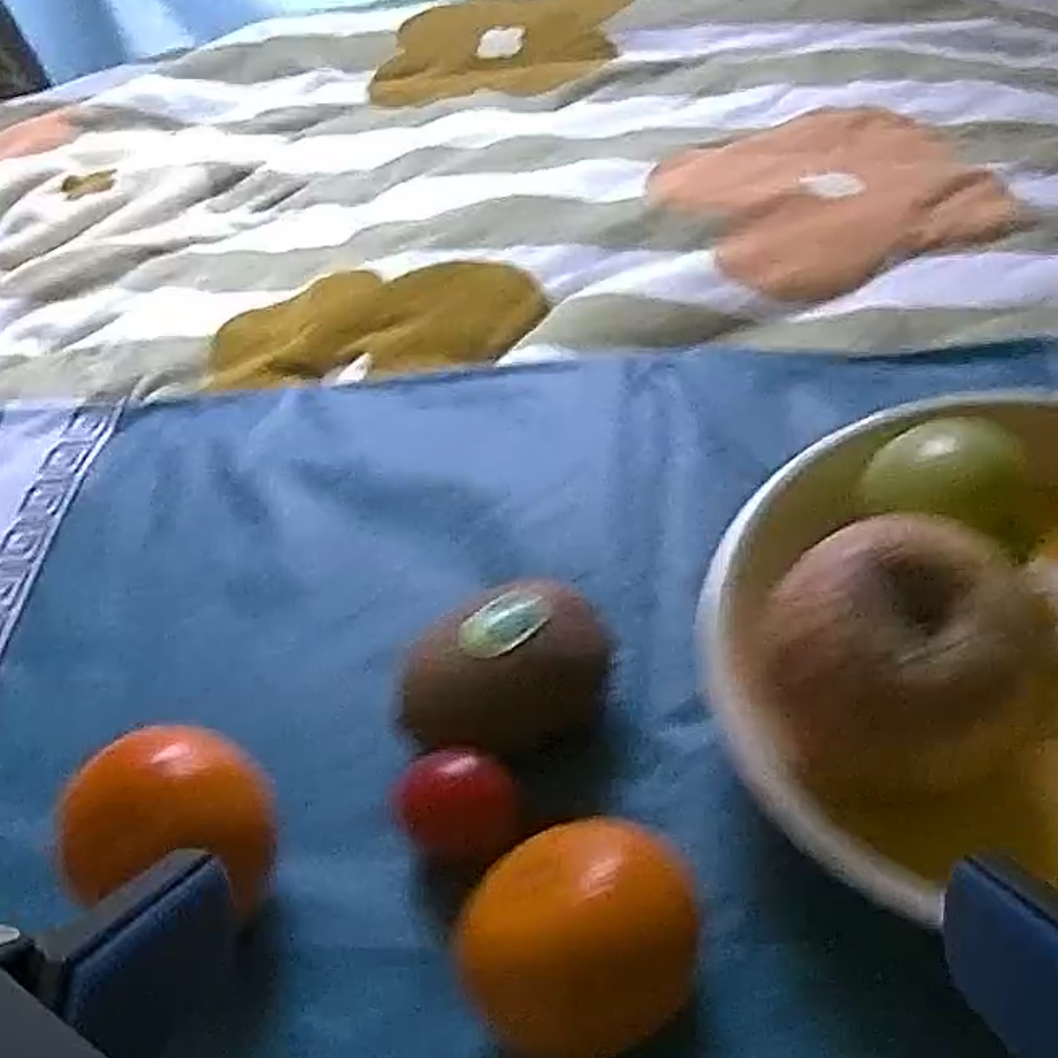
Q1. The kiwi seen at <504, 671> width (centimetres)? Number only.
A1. 6

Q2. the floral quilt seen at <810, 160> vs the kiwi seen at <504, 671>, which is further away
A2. floral quilt

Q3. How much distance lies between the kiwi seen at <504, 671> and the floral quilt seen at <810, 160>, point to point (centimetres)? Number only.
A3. 75

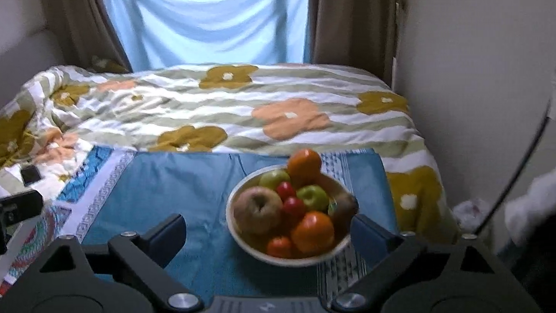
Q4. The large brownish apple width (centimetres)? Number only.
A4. 7

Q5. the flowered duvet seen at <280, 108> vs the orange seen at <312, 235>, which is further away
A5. flowered duvet

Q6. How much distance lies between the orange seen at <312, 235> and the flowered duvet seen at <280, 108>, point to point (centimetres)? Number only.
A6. 80

